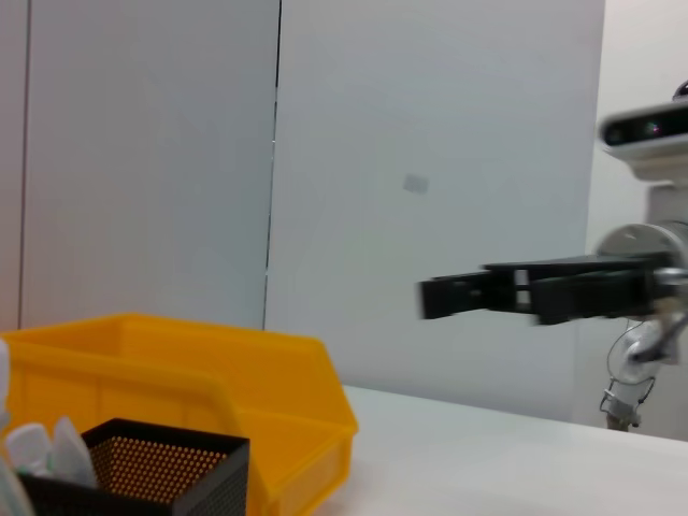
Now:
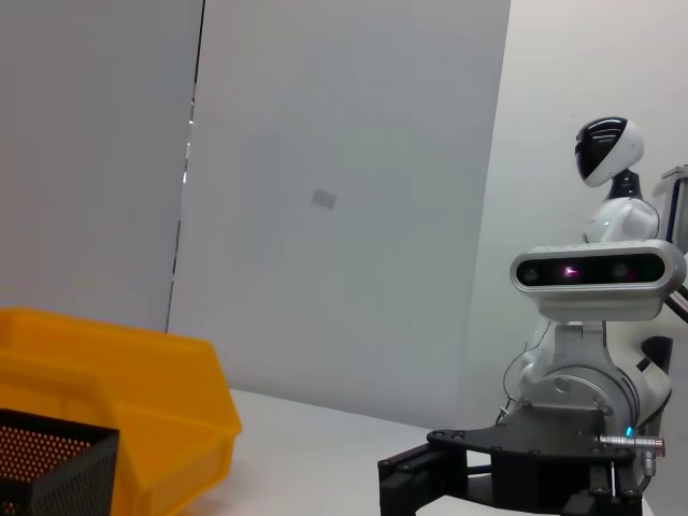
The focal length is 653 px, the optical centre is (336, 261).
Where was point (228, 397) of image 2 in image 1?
[342, 394]
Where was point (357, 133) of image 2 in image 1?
[446, 112]
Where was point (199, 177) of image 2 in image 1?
[285, 172]
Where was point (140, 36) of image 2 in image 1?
[220, 32]
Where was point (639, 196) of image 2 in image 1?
out of view
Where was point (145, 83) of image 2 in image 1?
[228, 80]
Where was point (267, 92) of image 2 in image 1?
[348, 78]
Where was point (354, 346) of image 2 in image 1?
[456, 335]
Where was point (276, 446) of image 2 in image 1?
[388, 442]
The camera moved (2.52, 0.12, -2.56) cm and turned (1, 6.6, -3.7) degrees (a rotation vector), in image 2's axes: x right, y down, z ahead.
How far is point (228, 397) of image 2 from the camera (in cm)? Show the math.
Same point in image 1: (342, 394)
Lens distortion: small
With the camera's turn undone = (342, 394) rotated by (-1, -6.6, 3.7) degrees = (257, 404)
Shift in x = 257 - 228 = 29 px
Pixels from centre = 257 - 336 = -79 px
Depth = (focal length × move right - pixels from centre × move ahead) / shift = (653 × 2.52 - (-79) × (-2.56)) / 29 = (1645.56 - 202.24) / 29 = 1443.32 / 29 = 49.8 cm
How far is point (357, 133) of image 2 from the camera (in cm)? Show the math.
Same point in image 1: (446, 112)
Lens distortion: small
With the camera's turn undone = (446, 112) rotated by (-1, -6.6, 3.7) degrees = (378, 131)
Shift in x = 378 - 357 = 21 px
Pixels from centre = 378 - 336 = 42 px
Depth = (focal length × move right - pixels from centre × move ahead) / shift = (653 × 2.52 - 42 × (-2.56)) / 21 = (1645.56 - (-107.52)) / 21 = 1753.08 / 21 = 83.5 cm
